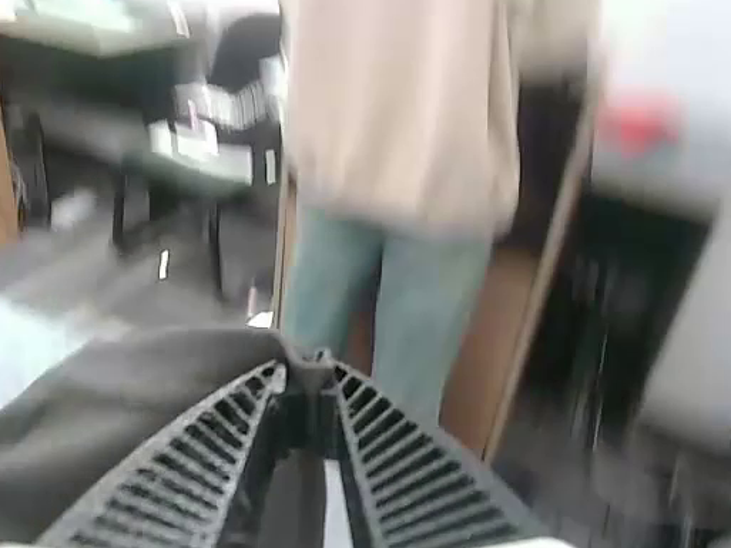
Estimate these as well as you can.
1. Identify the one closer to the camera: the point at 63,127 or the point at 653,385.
The closer one is the point at 653,385.
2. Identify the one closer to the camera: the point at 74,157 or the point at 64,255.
The closer one is the point at 64,255.
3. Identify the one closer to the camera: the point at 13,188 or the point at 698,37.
The closer one is the point at 698,37.
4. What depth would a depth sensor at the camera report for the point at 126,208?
Around 2.31 meters.
